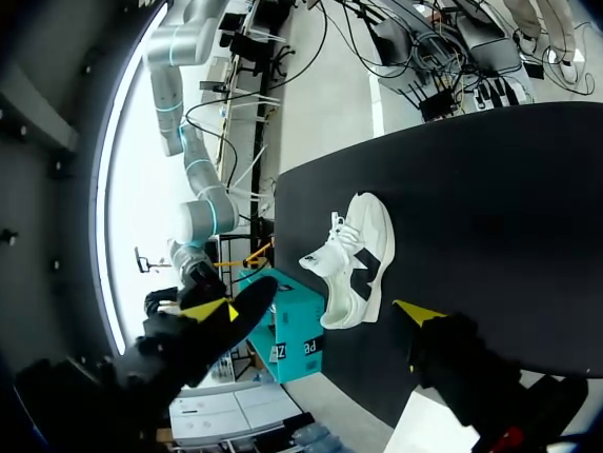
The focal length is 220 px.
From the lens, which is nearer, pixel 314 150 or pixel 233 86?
pixel 314 150

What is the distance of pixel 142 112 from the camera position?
2482 mm

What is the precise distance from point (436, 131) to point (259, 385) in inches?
151.61

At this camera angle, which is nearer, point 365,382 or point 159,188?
point 365,382

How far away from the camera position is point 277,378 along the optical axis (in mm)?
567

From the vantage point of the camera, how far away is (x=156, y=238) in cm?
279.1

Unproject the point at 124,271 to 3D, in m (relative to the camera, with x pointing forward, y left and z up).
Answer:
(2.548, 2.718, -0.682)

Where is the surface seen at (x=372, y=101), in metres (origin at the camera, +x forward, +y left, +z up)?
(1.396, -0.516, 0.925)

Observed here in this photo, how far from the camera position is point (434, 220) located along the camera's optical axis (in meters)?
0.34

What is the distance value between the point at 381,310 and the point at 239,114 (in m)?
3.75

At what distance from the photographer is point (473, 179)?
0.870 feet

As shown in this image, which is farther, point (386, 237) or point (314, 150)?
point (314, 150)

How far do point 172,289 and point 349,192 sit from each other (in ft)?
8.89

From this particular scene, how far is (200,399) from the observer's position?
2315mm

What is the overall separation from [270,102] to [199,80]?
57.31 inches

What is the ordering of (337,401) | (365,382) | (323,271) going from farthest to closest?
(337,401) → (365,382) → (323,271)

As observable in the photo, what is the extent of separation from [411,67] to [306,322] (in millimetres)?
1155

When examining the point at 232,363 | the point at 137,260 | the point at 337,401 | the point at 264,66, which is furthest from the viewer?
the point at 232,363

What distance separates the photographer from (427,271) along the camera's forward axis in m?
0.34

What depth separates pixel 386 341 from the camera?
1.367ft

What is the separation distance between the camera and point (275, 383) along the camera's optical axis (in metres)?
2.96

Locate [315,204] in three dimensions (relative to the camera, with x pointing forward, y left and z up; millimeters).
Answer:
(670, -41, 66)

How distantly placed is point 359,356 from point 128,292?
11.836 feet
